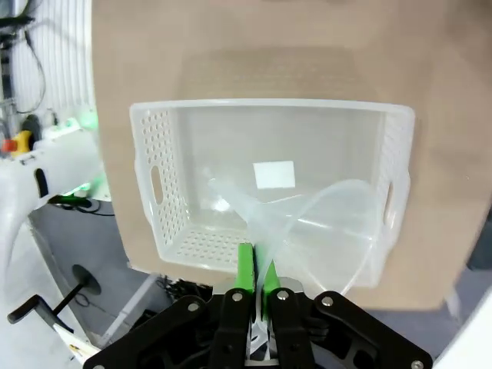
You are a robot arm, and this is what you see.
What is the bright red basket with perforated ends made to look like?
The basket with perforated ends is white, not red.
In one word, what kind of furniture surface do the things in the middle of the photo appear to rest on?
Table
The white slip at [274, 174]: how wide? Give it in cm.
Approximately 3.5 centimetres
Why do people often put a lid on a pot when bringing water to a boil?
A lid traps heat, so the water boils faster.
How far off is the white slip at [274, 174] from whoever took this picture? Give it in cm.
Approximately 35.4 centimetres
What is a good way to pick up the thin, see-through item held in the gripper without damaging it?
Pinch its edge gently
